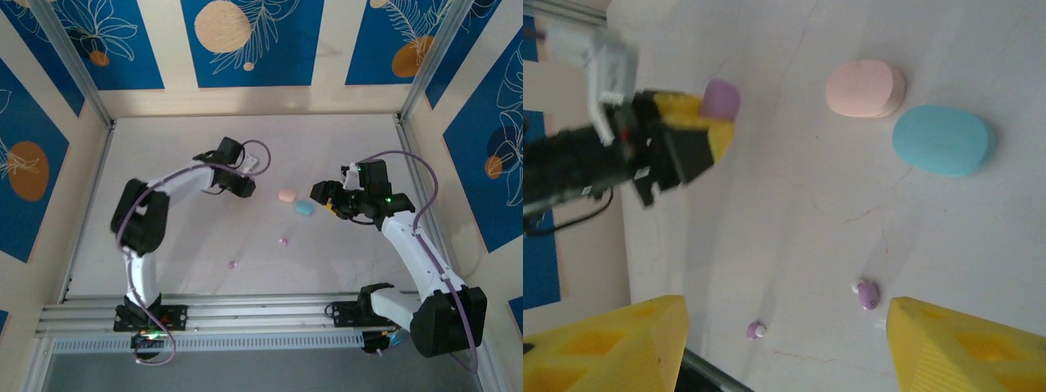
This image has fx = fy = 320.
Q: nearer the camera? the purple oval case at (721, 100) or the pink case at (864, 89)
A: The pink case
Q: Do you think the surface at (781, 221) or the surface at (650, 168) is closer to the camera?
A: The surface at (650, 168)
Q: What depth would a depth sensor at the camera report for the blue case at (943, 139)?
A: 0.195 metres
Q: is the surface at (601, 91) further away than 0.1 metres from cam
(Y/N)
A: Y
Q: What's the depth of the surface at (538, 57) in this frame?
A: 0.693 metres
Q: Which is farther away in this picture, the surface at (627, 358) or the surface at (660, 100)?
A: The surface at (660, 100)
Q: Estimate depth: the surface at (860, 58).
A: 0.262 metres
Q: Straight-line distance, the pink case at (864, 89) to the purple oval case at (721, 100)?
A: 0.128 metres
